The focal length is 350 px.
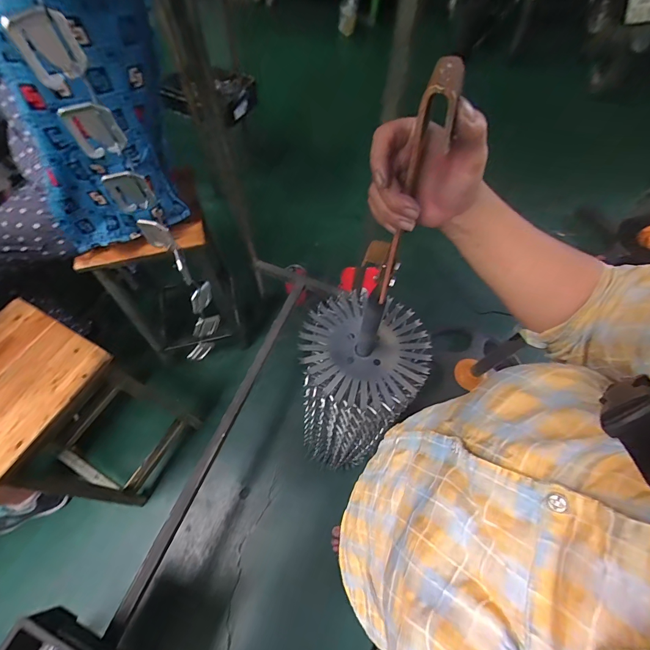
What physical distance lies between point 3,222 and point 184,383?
0.775m

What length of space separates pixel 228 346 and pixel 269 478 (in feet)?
1.742

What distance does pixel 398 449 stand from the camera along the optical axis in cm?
39.6

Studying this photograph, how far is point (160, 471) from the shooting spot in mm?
1218

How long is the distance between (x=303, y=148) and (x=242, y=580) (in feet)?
5.498

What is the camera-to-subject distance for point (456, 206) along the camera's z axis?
0.296m

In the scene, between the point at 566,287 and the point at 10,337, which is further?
the point at 10,337

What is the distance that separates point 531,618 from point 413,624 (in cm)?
6.7

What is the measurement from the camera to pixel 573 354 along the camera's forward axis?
34.3cm

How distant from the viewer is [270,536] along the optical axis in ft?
3.665

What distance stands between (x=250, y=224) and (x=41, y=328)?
1035 millimetres

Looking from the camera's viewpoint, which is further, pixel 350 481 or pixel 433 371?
pixel 433 371

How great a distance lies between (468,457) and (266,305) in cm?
126.7

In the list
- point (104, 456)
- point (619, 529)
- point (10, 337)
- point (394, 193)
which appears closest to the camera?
point (619, 529)

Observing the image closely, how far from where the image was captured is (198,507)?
1145mm

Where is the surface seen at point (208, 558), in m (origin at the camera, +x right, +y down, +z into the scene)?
(-0.365, 0.730, 1.092)

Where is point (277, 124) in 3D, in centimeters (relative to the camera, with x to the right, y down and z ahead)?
(-21.7, -90.7, 158.1)

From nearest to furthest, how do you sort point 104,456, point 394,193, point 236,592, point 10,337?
point 394,193 < point 10,337 < point 236,592 < point 104,456

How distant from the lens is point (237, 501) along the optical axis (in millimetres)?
1160

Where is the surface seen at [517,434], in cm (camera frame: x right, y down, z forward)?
(13.0, 7.4, 23.7)

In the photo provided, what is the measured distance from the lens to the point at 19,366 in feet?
2.317

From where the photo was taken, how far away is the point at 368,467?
0.476 m
